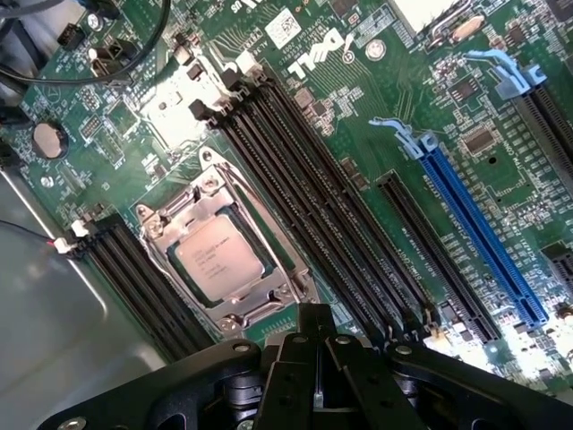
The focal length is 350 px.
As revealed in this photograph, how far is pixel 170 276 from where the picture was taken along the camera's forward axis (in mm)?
211

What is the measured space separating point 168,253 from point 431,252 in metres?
0.140

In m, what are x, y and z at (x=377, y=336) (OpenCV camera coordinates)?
(0.047, 0.060, 0.181)

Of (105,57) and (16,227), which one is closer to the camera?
(105,57)

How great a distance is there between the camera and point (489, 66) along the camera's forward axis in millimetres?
139

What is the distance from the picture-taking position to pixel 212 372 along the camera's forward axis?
0.306 feet

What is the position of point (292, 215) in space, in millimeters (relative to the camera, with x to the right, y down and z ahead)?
(3, -2, 175)

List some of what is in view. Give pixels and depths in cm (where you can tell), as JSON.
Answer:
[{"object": "round silver coin battery", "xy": [48, 140], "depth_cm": 20.5}, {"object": "cpu", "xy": [217, 258], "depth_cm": 19.1}, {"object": "green circuit-board motherboard", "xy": [376, 116]}]

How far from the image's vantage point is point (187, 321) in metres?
0.218

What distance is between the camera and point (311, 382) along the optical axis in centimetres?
8.5

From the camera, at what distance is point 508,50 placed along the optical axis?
0.443 ft

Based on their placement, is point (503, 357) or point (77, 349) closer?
point (503, 357)

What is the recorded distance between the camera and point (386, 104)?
0.153m

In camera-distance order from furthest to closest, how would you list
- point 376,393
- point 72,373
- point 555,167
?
1. point 72,373
2. point 555,167
3. point 376,393

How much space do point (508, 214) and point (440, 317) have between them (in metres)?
0.057

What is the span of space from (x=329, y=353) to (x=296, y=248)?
82mm

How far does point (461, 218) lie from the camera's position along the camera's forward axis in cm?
14.8

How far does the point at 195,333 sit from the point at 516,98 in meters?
0.206
